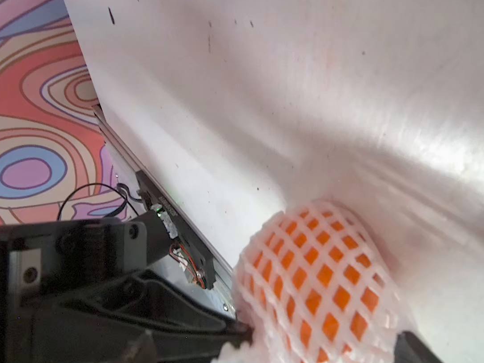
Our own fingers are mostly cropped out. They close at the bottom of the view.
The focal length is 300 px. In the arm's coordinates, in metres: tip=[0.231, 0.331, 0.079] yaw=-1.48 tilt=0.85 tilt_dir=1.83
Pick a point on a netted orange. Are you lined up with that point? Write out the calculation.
Netted orange: pixel (317, 283)
Spot straight below the gripper: (365, 270)
Error right in the image: about -0.011 m
Error up in the image: about -0.005 m
Image right, in the arm's axes = (cos(yaw), sin(yaw)) = (cos(-1.48), sin(-1.48)) = (0.091, -0.996)
Image up, in the arm's axes = (-sin(yaw), cos(yaw)) = (0.996, 0.091)
Move = error right * image right + error up * image up = -0.011 * (0.091, -0.996) + (-0.005) * (0.996, 0.091) = (-0.006, 0.011) m
Target = tip + move = (0.231, 0.331) + (-0.006, 0.011) = (0.225, 0.342) m
Distance to move = sqrt((-0.006)^2 + 0.011^2) = 0.013 m
Lined up (within 0.02 m)? 0.013 < 0.02, so yes
